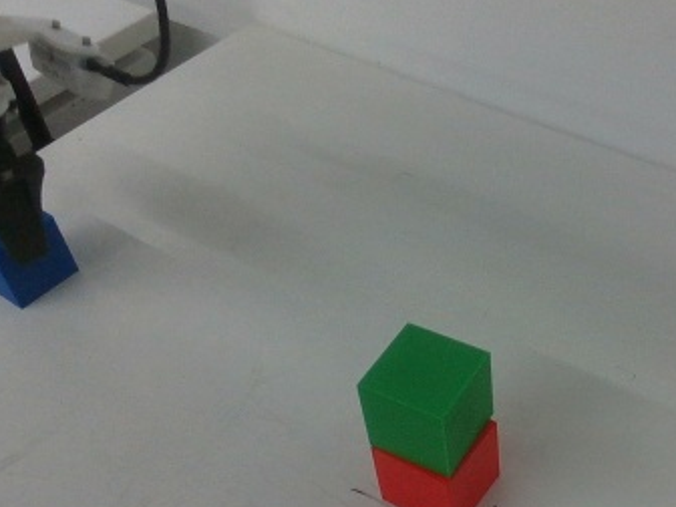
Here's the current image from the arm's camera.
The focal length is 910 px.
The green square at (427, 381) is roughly 7 cm across.
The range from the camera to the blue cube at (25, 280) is 63 cm.
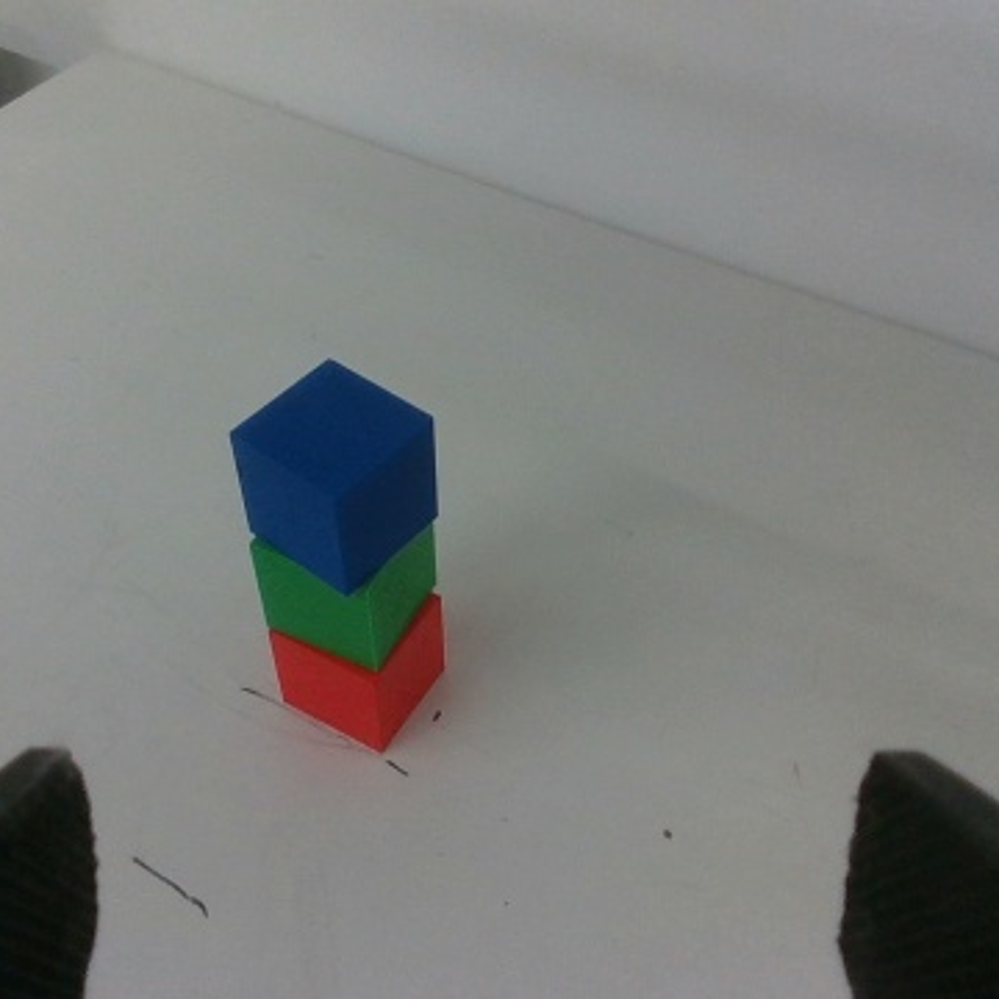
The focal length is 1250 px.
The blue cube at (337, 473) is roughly 7 cm across.
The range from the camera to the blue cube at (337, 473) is 41 cm.
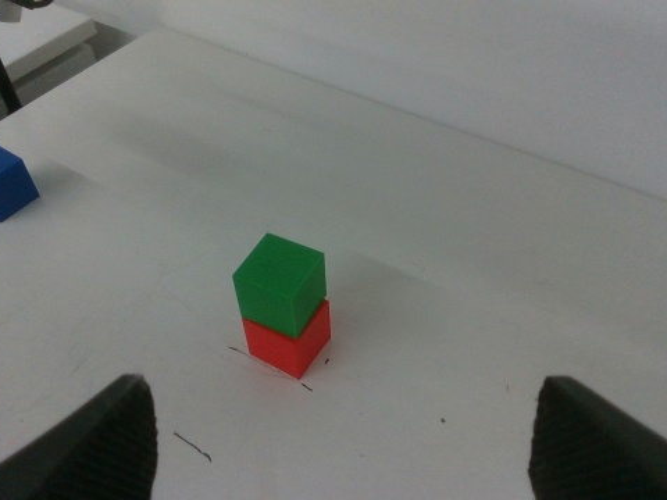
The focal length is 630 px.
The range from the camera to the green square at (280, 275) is 45 cm.
